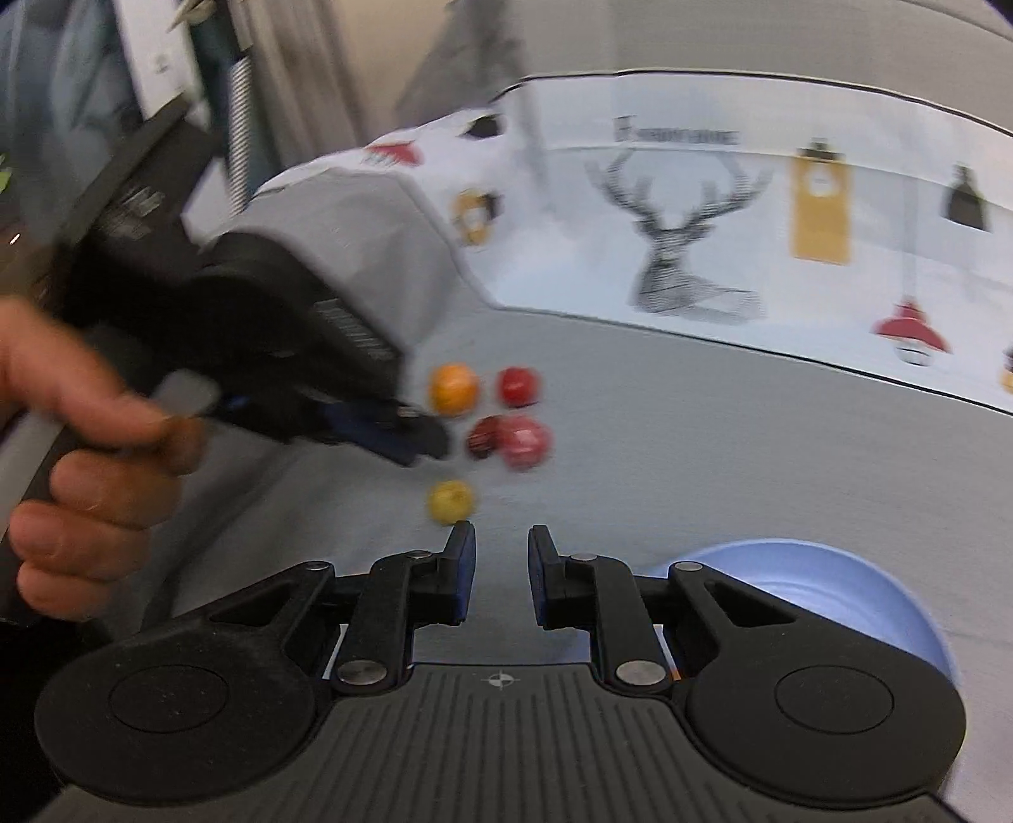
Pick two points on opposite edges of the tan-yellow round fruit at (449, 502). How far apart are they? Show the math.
Physical size: about 2.8 cm
Endpoints: (428, 502), (474, 502)
Size in pixels = 474 - 428 = 46 px
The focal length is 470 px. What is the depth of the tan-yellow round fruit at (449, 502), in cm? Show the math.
Distance from the camera = focal length * physical size / size in pixels = 470 * 2.8 / 46 = 28.6 cm
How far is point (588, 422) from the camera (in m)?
0.325
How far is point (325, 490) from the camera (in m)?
0.320
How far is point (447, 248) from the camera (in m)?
0.422
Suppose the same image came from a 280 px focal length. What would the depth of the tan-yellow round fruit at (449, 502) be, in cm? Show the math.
Distance from the camera = focal length * physical size / size in pixels = 280 * 2.8 / 46 = 17.0 cm
